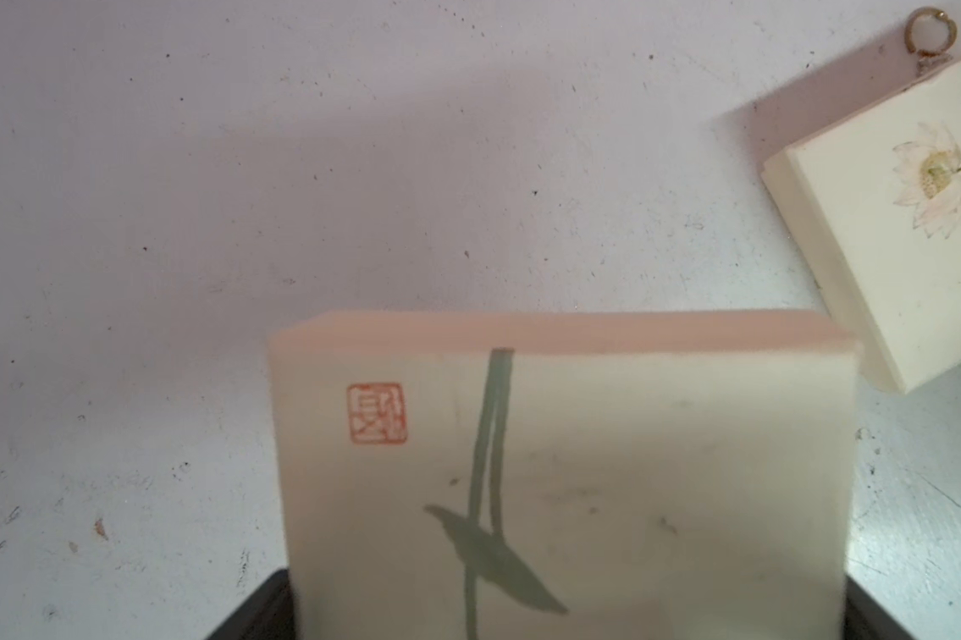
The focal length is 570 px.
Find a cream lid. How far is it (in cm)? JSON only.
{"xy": [555, 489], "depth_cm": 8.0}
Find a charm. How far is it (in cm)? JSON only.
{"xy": [930, 29], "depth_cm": 23.0}
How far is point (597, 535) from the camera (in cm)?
8.1
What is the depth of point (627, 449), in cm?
7.9
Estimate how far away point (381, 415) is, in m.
0.081
